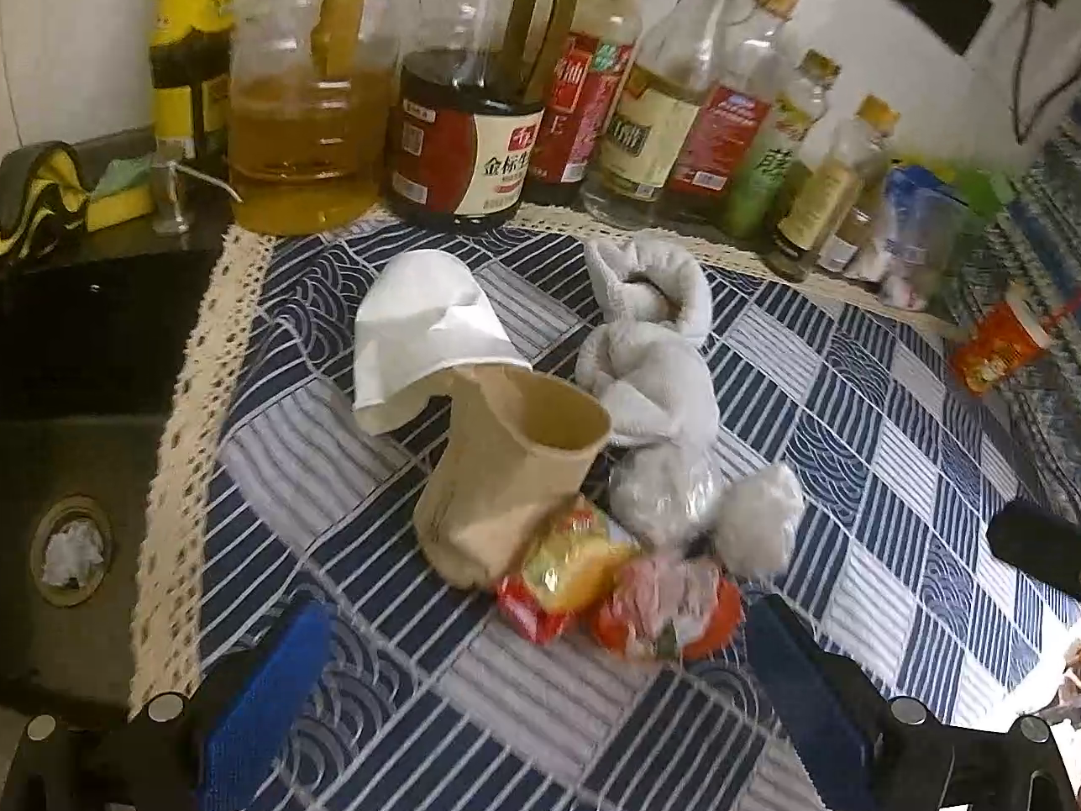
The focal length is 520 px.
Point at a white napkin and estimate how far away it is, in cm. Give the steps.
Pixel: (420, 334)
Opposite edges: (353, 361), (489, 299)
Span in the image = sqrt((489 - 353)^2 + (361 - 299)^2) = 149 px
Actual span: about 7.3 cm
Distance from the camera = focal length * actual span / span in the image = 520 * 7.3 / 149 = 25.5 cm
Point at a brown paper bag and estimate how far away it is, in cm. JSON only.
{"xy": [504, 475], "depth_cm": 17.0}
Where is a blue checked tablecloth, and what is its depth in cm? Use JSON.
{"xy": [472, 736], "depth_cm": 19.0}
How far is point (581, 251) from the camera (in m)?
0.365
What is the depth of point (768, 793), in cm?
20.0
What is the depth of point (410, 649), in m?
0.201
